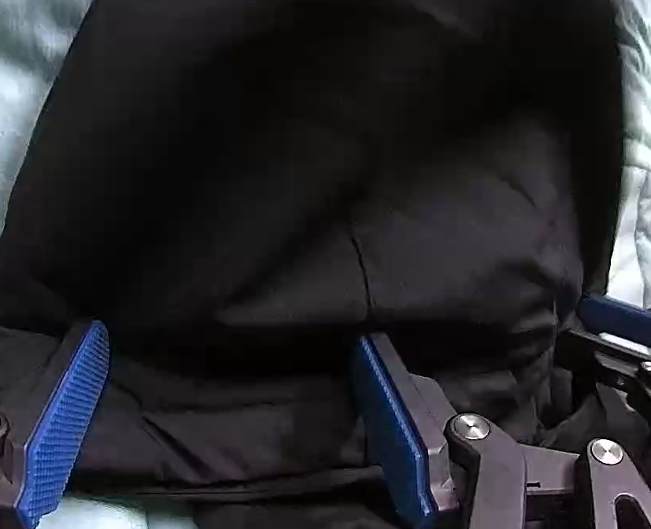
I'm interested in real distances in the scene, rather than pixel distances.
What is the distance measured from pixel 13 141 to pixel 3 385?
51 mm

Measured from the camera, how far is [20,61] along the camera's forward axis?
0.279 ft

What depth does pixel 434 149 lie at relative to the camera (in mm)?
121

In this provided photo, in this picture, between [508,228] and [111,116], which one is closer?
[111,116]

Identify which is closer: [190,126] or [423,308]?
[190,126]

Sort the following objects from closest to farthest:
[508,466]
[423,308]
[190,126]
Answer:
[508,466], [190,126], [423,308]

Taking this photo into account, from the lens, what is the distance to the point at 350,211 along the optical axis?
0.376 ft

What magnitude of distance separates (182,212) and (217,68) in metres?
0.031

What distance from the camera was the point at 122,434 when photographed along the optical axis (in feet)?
0.336

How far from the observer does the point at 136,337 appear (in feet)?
0.337

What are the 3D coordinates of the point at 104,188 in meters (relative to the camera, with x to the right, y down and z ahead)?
(-0.044, -0.015, 0.089)

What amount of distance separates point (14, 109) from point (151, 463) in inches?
3.40

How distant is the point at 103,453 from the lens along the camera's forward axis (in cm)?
9.8

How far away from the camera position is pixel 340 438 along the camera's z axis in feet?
0.380

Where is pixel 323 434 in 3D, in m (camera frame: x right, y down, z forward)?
(0.001, 0.042, 0.115)

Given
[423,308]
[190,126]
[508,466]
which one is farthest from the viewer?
[423,308]

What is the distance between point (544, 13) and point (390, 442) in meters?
0.118

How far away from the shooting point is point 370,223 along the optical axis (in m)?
0.117

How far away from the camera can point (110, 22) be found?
0.086 meters

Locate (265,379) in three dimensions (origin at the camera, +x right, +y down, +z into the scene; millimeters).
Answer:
(-14, 28, 115)

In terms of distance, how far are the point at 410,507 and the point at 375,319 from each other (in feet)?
0.161
